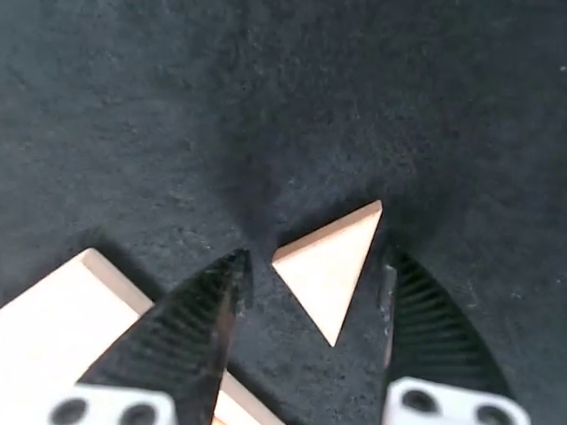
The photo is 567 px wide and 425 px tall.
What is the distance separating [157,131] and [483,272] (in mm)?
104

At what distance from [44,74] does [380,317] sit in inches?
4.72

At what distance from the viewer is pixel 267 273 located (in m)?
0.14

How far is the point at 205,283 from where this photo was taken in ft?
0.36

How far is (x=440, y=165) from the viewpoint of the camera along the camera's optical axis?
0.11 meters

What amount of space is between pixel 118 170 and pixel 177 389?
0.07 meters

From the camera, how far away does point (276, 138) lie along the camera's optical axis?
0.368 feet

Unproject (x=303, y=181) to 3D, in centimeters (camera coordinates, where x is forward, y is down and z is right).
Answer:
(11.8, -0.9, 0.5)

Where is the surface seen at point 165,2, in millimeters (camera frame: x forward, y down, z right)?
(98, -49, -27)

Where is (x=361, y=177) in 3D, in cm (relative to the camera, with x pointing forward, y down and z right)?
(11.6, -1.0, 2.1)

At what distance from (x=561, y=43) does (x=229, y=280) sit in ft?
0.32

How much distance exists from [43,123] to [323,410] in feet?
0.45

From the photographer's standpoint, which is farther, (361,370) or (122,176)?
(361,370)

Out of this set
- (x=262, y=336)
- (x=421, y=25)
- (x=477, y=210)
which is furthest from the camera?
(x=262, y=336)

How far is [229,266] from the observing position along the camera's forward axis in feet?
0.39

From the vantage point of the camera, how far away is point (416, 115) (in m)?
0.11

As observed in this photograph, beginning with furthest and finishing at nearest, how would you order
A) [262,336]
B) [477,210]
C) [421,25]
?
[262,336] → [477,210] → [421,25]

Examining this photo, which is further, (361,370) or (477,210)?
(361,370)

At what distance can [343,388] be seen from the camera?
15.9cm

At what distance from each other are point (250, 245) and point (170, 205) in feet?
0.09

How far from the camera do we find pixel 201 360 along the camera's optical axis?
0.288ft

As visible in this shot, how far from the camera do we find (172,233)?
0.13m

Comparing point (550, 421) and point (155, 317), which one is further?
point (550, 421)
